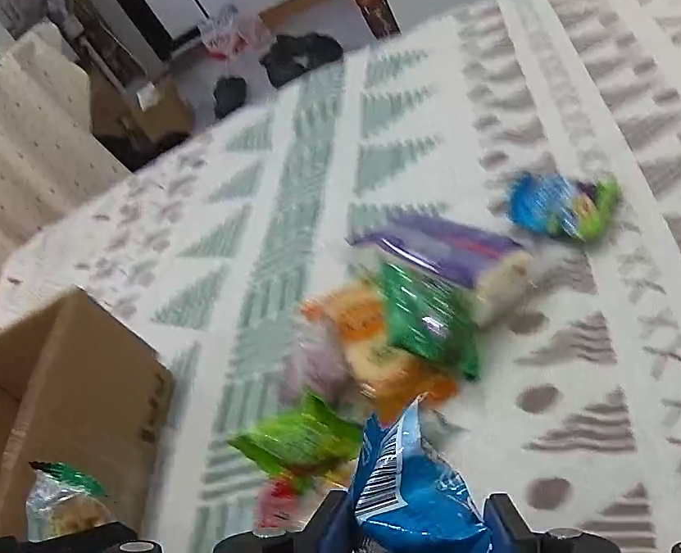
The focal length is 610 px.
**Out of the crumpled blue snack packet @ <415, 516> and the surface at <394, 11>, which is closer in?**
The crumpled blue snack packet @ <415, 516>, it seems.

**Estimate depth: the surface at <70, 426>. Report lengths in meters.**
Somewhere near 0.289 m.

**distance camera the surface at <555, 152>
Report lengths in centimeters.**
I'd estimate 35.2 cm.

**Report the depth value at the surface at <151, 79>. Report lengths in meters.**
About 3.167 m from the camera.

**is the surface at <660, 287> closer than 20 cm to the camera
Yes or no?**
no

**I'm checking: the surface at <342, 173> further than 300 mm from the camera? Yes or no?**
yes

